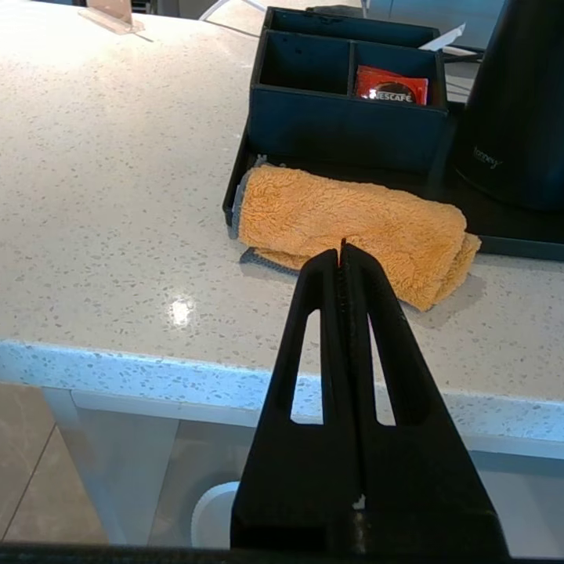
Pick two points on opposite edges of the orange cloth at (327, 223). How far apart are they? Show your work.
Physical size ~ 15.2 cm
Opposite edges: (243, 196), (468, 268)
Apparent size = sqrt((468 - 243)**2 + (268 - 196)**2) = 236 px
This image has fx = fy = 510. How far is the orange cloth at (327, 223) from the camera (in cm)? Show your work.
Depth = focal length * physical size / apparent size = 510 * 15.2 / 236 = 32.8 cm
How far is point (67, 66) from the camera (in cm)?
52.7
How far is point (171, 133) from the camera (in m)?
0.452
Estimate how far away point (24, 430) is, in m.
1.120
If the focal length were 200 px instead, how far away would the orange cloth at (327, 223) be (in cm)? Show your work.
Depth = focal length * physical size / apparent size = 200 * 15.2 / 236 = 12.9 cm
